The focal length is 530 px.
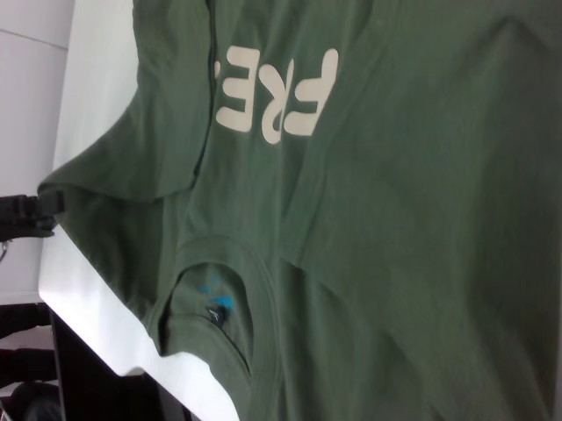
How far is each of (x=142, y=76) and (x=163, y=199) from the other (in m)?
0.125

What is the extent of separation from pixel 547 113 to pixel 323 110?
12.0 centimetres

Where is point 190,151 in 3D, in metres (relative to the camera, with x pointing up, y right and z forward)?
(0.048, -0.074, 0.416)

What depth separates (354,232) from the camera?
259mm

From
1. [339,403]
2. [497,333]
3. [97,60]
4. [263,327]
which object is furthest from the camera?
[97,60]

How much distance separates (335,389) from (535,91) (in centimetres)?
16.2

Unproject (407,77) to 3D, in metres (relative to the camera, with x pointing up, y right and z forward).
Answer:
(0.061, 0.055, 0.241)

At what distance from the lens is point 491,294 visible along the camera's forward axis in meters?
0.204

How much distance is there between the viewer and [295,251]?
0.961 ft

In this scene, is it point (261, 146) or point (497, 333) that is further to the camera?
point (261, 146)

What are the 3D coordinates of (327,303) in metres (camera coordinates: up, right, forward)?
(-0.046, 0.021, 0.272)

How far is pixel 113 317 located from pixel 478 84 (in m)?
0.438

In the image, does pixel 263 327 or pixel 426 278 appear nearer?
pixel 426 278

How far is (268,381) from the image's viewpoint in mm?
306

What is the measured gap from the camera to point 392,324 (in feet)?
0.777

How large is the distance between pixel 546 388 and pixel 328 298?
0.108m

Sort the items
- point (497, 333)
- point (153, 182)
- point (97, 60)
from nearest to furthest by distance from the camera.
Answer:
point (497, 333)
point (153, 182)
point (97, 60)

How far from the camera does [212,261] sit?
0.374m

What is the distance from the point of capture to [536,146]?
0.649 ft

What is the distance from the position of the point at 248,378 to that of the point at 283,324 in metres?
0.058

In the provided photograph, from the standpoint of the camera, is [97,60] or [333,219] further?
[97,60]

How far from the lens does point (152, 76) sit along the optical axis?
0.488 m

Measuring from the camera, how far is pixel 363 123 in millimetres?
261
